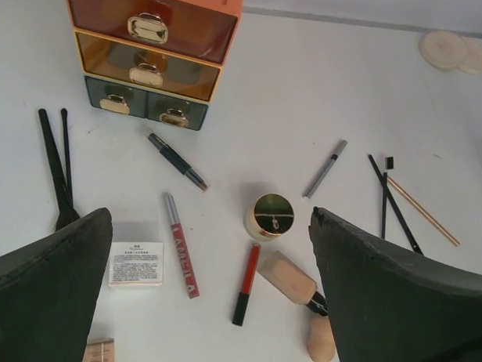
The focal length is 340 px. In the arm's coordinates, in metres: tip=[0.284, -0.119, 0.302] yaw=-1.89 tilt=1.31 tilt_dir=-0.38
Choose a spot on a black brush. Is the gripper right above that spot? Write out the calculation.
Black brush: pixel (63, 207)
Going straight down, the gripper lands at: (162, 286)
Offset right in the image ≈ -0.127 m
Offset up in the image ≈ 0.091 m
Image right, in the arm's axes = (cos(yaw), sin(yaw)) = (cos(-1.89), sin(-1.89)) = (-0.314, -0.949)
Image up, in the arm's axes = (-sin(yaw), cos(yaw)) = (0.949, -0.314)
Move = offset right × image right + offset up × image up = -0.127 × (-0.314, -0.949) + 0.091 × (0.949, -0.314) = (0.126, 0.092) m
New position = tip + move = (0.284, -0.119) + (0.126, 0.092) = (0.410, -0.027) m
Length of the move = √(0.126² + 0.092²) = 0.156 m
Lined up (within 0.02 m)? 0.156 ≥ 0.02, so no
